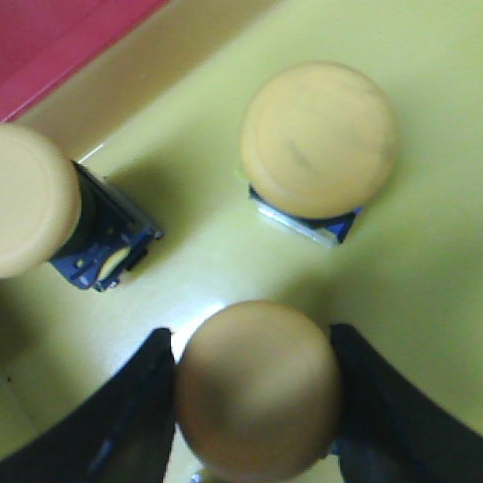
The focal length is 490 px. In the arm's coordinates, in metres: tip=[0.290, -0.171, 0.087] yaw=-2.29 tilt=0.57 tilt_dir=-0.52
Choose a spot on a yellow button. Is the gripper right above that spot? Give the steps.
Yellow button: pixel (259, 390)
Where the gripper would land: (263, 365)
Error right in the picture ≈ 0.001 m
Error up in the picture ≈ -0.003 m
Picture right, in the arm's axes = (cos(yaw), sin(yaw)) = (cos(-2.29), sin(-2.29)) = (-0.659, -0.752)
Picture up, in the arm's axes = (-sin(yaw), cos(yaw)) = (0.752, -0.659)
Move = error right × picture right + error up × picture up = 0.001 × (-0.659, -0.752) + (-0.003) × (0.752, -0.659) = (-0.003, 0.001) m
New position = tip + move = (0.290, -0.171) + (-0.003, 0.001) = (0.287, -0.170) m
Distance to move = √((-0.003)² + 0.001²) = 0.003 m
Lined up (within 0.02 m)? 0.003 < 0.02, so yes
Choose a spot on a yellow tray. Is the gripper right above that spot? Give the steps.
Yellow tray: pixel (465, 262)
Where the gripper would land: (263, 365)
Error right in the picture ≈ 0.066 m
Error up in the picture ≈ 0.031 m
Picture right, in the arm's axes = (cos(yaw), sin(yaw)) = (cos(-2.29), sin(-2.29)) = (-0.659, -0.752)
Picture up, in the arm's axes = (-sin(yaw), cos(yaw)) = (0.752, -0.659)
Move = error right × picture right + error up × picture up = 0.066 × (-0.659, -0.752) + 0.031 × (0.752, -0.659) = (-0.020, -0.070) m
New position = tip + move = (0.290, -0.171) + (-0.020, -0.070) = (0.270, -0.241) m
Distance to move = √((-0.020)² + (-0.070)²) = 0.073 m
Lined up (within 0.02 m)? 0.073 ≥ 0.02, so no
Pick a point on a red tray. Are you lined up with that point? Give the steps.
Red tray: pixel (23, 51)
Where the gripper would land: (263, 365)
Error right in the picture ≈ -0.106 m
Error up in the picture ≈ 0.126 m
Picture right, in the arm's axes = (cos(yaw), sin(yaw)) = (cos(-2.29), sin(-2.29)) = (-0.659, -0.752)
Picture up, in the arm's axes = (-sin(yaw), cos(yaw)) = (0.752, -0.659)
Move = error right × picture right + error up × picture up = -0.106 × (-0.659, -0.752) + 0.126 × (0.752, -0.659) = (0.165, -0.003) m
New position = tip + move = (0.290, -0.171) + (0.165, -0.003) = (0.455, -0.174) m
Distance to move = √(0.165² + (-0.003)²) = 0.165 m
Lined up (within 0.02 m)? 0.165 ≥ 0.02, so no
